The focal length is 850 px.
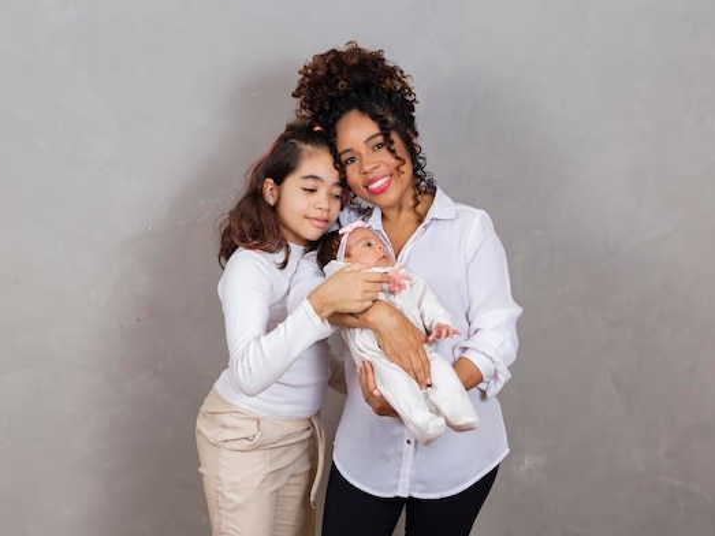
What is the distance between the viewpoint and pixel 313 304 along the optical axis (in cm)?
190

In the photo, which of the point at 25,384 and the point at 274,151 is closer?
the point at 274,151

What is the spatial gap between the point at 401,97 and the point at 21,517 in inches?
75.6

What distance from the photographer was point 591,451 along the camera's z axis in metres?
2.97

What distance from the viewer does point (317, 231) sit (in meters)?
2.18

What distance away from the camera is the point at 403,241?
219 cm

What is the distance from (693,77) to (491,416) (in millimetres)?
1379

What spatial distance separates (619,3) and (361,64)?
1031 mm

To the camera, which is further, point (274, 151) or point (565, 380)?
point (565, 380)

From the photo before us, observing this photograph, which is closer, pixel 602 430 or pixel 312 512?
pixel 312 512

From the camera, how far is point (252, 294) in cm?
199

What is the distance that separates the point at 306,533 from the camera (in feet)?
7.95

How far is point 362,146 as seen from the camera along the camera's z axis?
7.02 feet

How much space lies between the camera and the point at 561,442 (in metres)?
2.97

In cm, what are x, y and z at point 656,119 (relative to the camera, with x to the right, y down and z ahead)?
(99, -49, 278)

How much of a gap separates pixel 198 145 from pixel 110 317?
64 centimetres

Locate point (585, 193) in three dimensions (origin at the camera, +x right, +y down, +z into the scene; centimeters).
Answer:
(76, -25, 282)

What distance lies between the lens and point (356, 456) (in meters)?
2.18

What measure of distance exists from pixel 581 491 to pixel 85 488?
5.65 feet

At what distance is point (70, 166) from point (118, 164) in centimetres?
15

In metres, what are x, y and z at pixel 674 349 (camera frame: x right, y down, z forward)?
(1.09, 0.28, 2.90)
